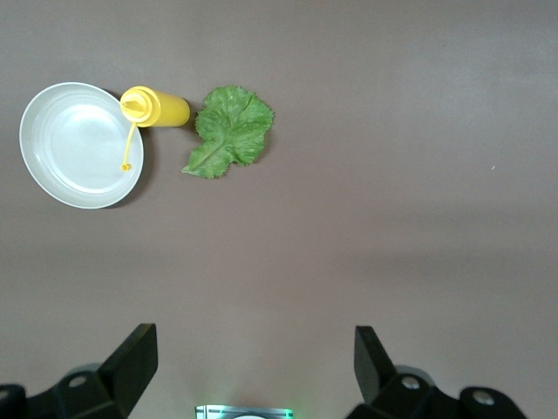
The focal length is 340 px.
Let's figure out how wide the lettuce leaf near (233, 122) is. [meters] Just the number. 0.110
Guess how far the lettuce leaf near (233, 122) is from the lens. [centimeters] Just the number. 52.7
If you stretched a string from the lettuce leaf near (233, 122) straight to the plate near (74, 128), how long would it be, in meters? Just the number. 0.262
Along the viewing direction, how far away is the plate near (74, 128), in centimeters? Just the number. 54.5
